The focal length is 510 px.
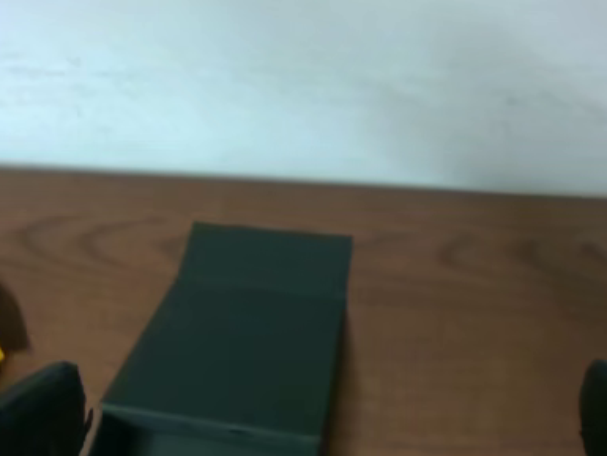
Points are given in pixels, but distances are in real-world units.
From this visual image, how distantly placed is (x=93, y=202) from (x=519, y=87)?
54.6 centimetres

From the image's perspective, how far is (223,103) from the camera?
23.82 inches

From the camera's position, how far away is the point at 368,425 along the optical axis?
0.52 m

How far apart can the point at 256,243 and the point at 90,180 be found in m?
0.26

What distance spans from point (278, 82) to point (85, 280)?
1.090ft

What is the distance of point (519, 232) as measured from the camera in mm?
609

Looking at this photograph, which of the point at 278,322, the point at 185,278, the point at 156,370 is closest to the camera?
the point at 156,370

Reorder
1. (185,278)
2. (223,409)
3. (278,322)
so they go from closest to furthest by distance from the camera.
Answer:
(223,409), (278,322), (185,278)

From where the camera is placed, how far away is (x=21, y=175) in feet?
2.40

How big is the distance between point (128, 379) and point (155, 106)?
1.053ft

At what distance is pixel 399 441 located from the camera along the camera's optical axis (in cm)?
50.4

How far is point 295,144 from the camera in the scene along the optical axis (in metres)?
0.64

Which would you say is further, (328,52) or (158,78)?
(158,78)

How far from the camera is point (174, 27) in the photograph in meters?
0.53

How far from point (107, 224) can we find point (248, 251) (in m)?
0.19

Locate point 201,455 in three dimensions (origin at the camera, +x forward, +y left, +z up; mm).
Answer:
(512, 100, -222)

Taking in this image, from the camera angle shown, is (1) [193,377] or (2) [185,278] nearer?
(1) [193,377]

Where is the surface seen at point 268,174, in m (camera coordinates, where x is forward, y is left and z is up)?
(0.700, 0.047, 0.074)

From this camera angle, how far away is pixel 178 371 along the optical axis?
505mm

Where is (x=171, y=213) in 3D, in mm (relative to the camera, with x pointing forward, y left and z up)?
(672, 171, 19)

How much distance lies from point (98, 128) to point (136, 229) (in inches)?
5.66

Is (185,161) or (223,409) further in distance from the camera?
(185,161)

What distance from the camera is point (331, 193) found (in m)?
0.67
